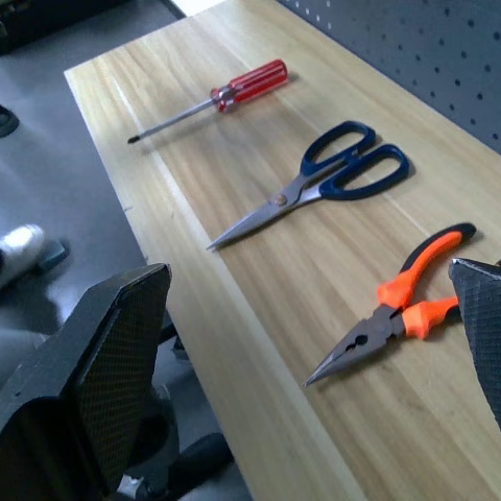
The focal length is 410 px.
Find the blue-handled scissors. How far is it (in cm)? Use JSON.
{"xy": [320, 180], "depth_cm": 34.9}
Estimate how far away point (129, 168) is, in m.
0.401
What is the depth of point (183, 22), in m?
0.567
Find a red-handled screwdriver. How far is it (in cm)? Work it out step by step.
Position in the image: (258, 82)
Opposite edges: (131, 143), (286, 68)
Apparent size = sqrt((286 - 131)^2 + (143 - 68)^2) = 172 px
Physical size ≈ 18.1 cm
Distance from the camera = focal length * physical size / apparent size = 410 * 18.1 / 172 = 43.1 cm
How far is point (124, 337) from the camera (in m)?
0.074
